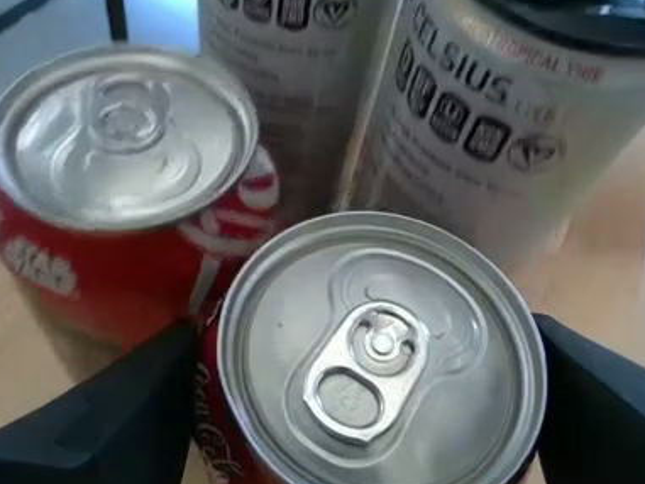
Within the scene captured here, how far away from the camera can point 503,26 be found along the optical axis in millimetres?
98

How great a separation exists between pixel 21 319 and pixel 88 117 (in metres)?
0.139

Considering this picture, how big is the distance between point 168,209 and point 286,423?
45mm

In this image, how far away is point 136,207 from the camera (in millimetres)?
99

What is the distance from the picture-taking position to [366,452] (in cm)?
8.1

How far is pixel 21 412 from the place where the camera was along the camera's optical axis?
7.59 inches

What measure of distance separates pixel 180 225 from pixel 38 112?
0.131ft

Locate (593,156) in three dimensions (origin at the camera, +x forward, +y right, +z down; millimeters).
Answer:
(113, 54, -17)

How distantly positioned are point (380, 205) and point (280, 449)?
0.079m

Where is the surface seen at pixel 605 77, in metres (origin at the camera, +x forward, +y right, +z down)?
(0.098, 0.049, -0.029)

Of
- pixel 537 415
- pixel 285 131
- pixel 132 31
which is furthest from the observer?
pixel 132 31

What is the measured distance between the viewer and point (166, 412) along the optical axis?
0.264 feet

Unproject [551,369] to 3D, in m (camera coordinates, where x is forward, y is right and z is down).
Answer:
(0.091, 0.037, 0.021)

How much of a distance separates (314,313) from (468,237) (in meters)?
0.056

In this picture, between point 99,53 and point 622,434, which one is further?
point 99,53

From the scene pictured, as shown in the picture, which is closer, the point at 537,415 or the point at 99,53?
the point at 537,415

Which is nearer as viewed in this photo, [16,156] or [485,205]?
[16,156]

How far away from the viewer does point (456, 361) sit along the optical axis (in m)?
0.090

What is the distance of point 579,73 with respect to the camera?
0.320 feet

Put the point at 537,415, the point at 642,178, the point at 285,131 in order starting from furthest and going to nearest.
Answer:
1. the point at 642,178
2. the point at 285,131
3. the point at 537,415

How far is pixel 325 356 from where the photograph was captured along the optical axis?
0.086m

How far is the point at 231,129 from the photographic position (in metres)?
0.115
